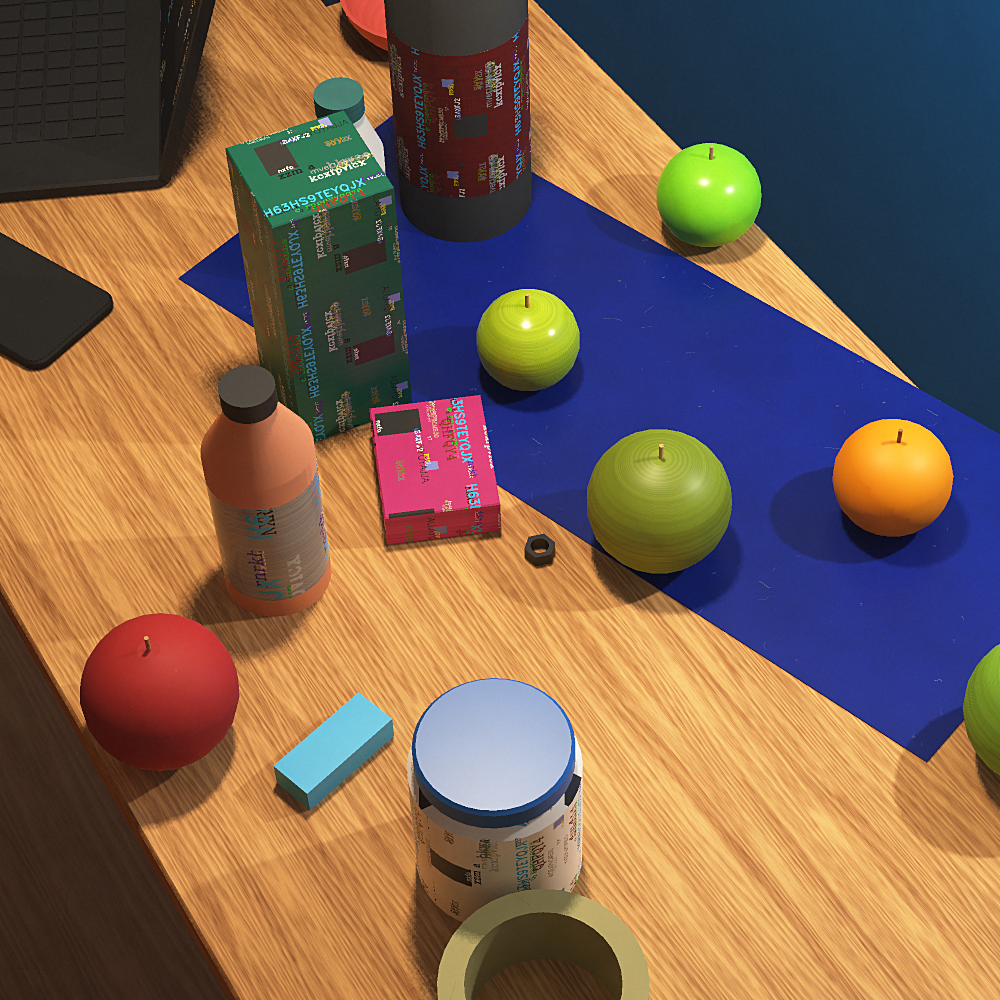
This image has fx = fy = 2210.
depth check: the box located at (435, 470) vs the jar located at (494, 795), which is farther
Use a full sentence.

Of the box located at (435, 470) and the jar located at (494, 795), the more remote from the camera is the box.

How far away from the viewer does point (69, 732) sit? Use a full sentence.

The range from the camera to point (69, 732) is 2.19 m.

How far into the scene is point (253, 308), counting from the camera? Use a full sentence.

Looking through the camera, point (253, 308) is about 1.33 m away.

